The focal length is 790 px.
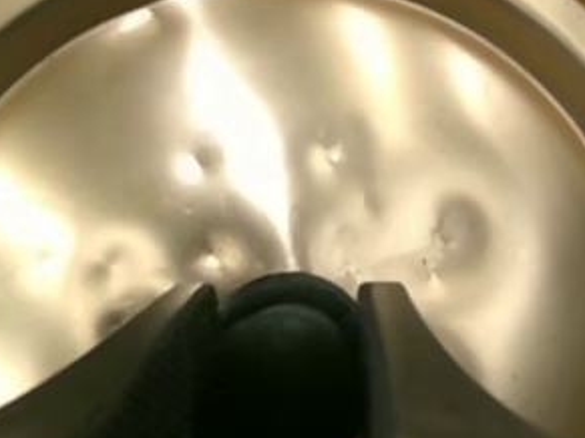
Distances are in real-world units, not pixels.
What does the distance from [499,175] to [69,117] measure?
86mm

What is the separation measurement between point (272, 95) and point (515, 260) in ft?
0.193

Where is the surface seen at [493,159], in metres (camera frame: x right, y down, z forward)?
(0.041, -0.012, 0.155)

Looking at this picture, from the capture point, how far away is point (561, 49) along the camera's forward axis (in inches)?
5.84

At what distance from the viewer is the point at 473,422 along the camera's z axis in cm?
7.7

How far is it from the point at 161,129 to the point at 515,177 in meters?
0.071

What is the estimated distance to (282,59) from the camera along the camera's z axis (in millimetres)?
155

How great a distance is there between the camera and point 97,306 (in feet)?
0.509

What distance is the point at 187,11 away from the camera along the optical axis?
0.515ft

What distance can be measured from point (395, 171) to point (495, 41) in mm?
34

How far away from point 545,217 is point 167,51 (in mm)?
83

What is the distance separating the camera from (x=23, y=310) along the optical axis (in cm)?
15.6

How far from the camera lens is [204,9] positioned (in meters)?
0.157

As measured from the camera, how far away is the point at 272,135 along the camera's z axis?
6.09 inches

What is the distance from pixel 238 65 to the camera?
0.511 feet

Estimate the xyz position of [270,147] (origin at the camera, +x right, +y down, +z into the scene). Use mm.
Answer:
(-4, -14, 155)

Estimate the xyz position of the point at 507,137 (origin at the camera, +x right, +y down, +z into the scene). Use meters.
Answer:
(0.044, -0.017, 0.155)
